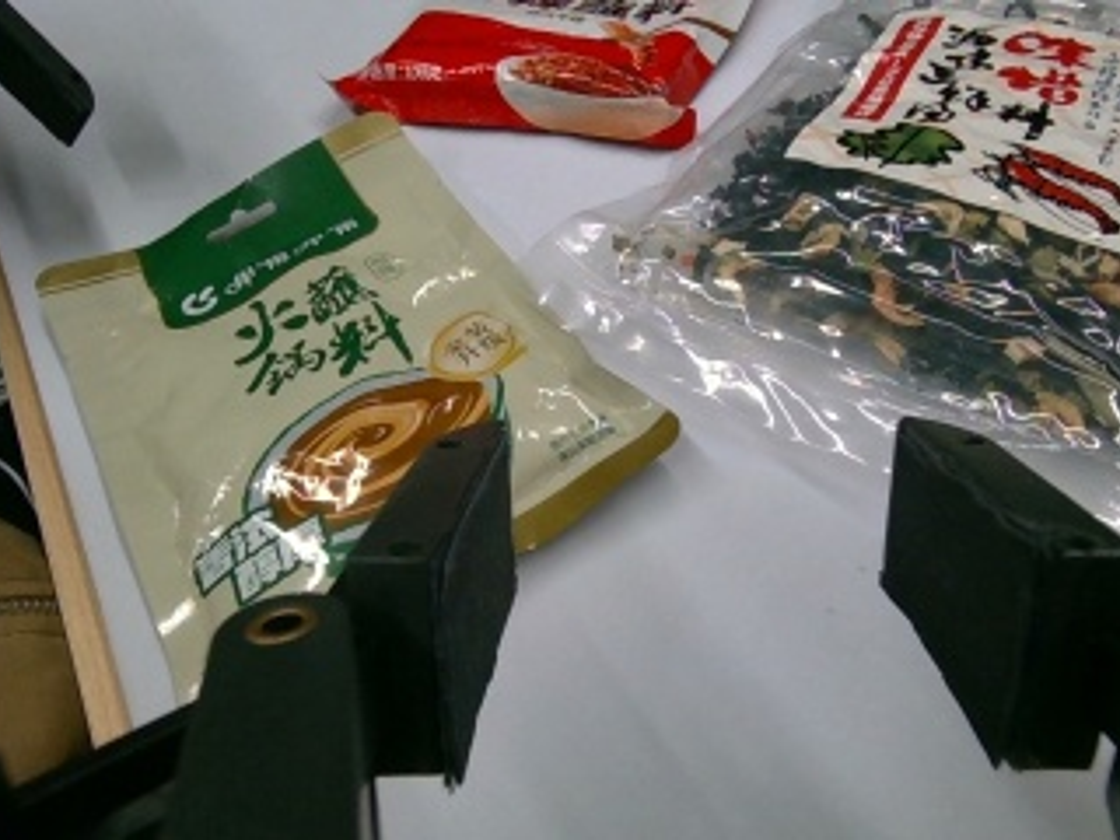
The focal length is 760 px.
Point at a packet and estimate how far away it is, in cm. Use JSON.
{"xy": [320, 327], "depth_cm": 22.3}
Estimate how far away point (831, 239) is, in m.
0.21
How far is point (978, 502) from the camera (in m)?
0.08
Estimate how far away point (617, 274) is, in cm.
22.1
